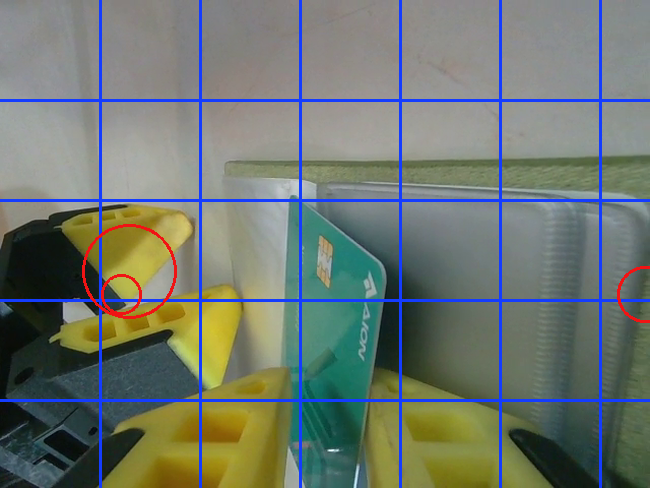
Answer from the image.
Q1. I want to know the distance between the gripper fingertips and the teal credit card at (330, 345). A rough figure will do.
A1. Approximately 1 cm.

